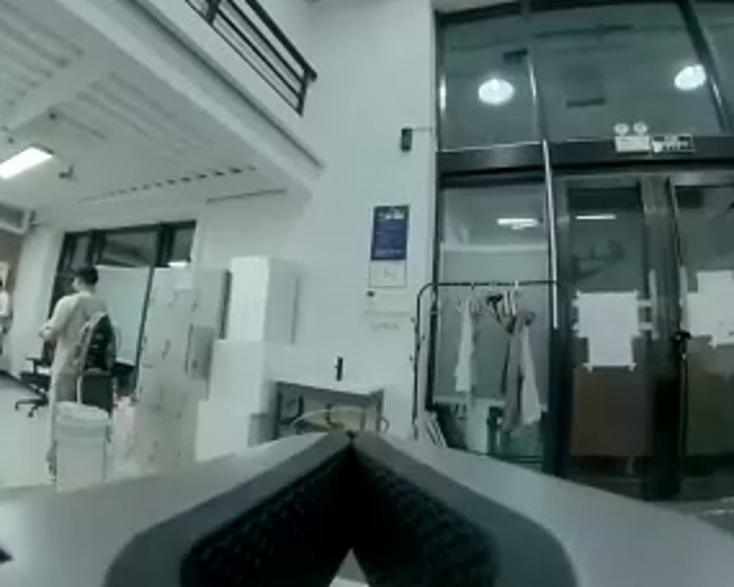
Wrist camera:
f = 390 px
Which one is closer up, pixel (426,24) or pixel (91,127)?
pixel (91,127)
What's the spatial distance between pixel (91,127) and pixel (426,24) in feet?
10.2
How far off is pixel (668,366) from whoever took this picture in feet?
7.6
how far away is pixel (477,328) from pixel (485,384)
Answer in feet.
1.4
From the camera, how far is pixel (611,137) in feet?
8.4
